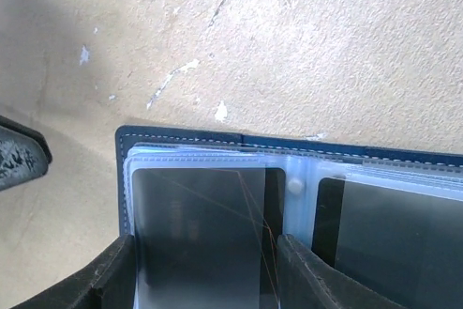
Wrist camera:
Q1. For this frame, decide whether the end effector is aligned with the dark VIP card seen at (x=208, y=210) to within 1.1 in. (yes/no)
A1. yes

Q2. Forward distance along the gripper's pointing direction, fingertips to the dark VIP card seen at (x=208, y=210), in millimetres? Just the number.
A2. 5

